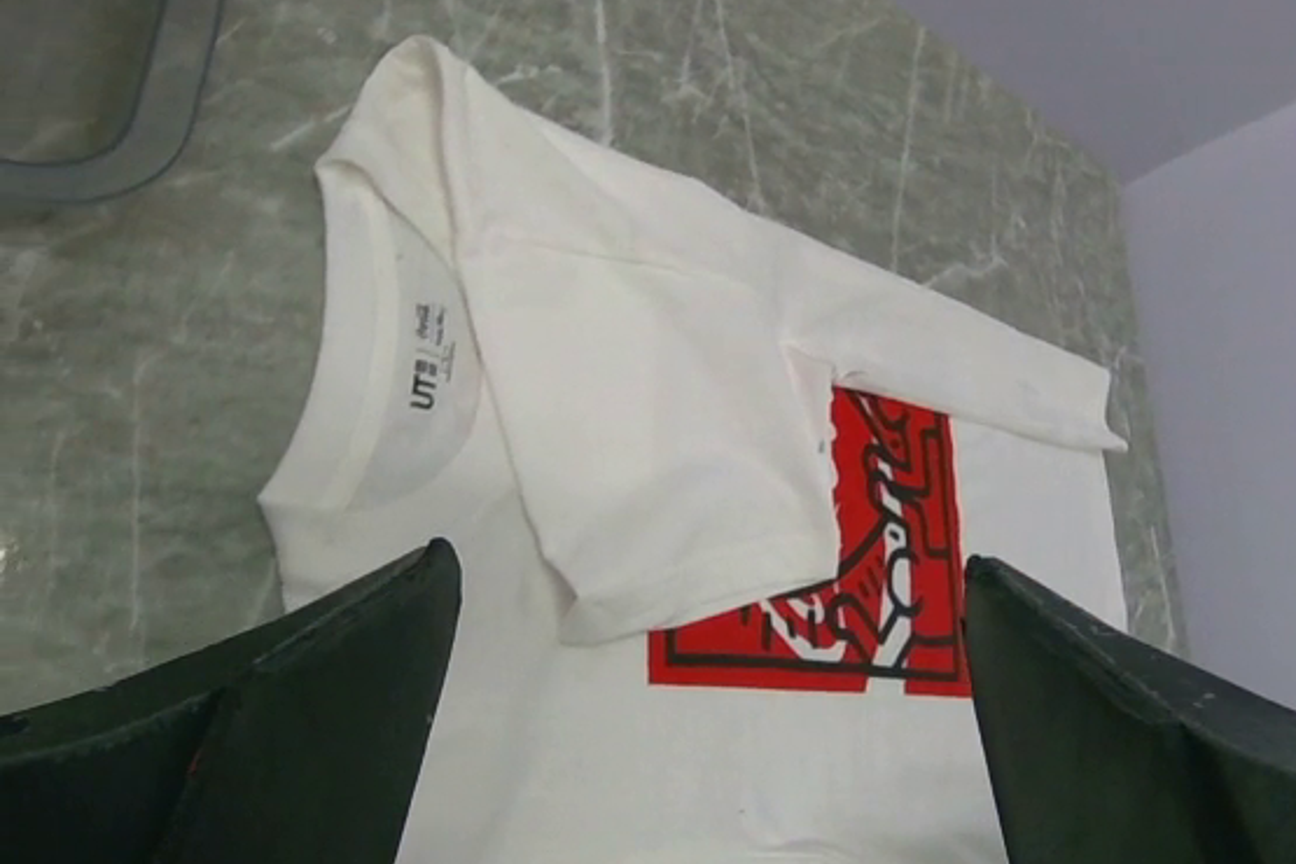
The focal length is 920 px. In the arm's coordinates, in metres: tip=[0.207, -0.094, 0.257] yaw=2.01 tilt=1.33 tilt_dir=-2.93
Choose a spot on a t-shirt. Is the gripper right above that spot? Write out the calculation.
T-shirt: at (631, 435)
Going straight down, the gripper lands at: (260, 690)
Gap right in the image ≈ 0.145 m
Gap up in the image ≈ 0.136 m
Image right, in the arm's axes = (cos(yaw), sin(yaw)) = (cos(2.01), sin(2.01)) = (-0.425, 0.905)
Image up, in the arm's axes = (-sin(yaw), cos(yaw)) = (-0.905, -0.425)
Move = gap right · image right + gap up · image up = 0.145 · (-0.425, 0.905) + 0.136 · (-0.905, -0.425) = (-0.185, 0.073) m
New position = tip + move = (0.207, -0.094) + (-0.185, 0.073) = (0.022, -0.021) m
Length of the move = √((-0.185)² + 0.073²) = 0.199 m
Lined up (within 0.02 m)? 0.199 ≥ 0.02, so no
